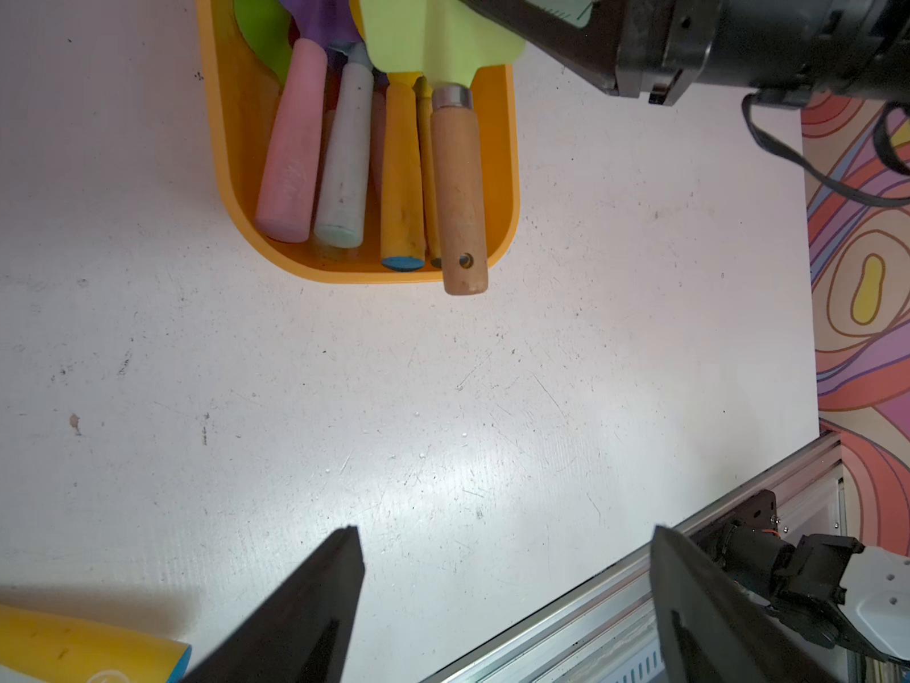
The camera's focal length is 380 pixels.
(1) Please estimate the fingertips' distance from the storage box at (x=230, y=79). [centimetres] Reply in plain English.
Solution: Straight-line range from the fingertips to the storage box at (x=230, y=79): 24.5 centimeters.
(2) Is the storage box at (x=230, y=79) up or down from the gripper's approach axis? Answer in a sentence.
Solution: In the gripper frame, pointing straight at the storage box at (x=230, y=79) requires the gripper to move up.
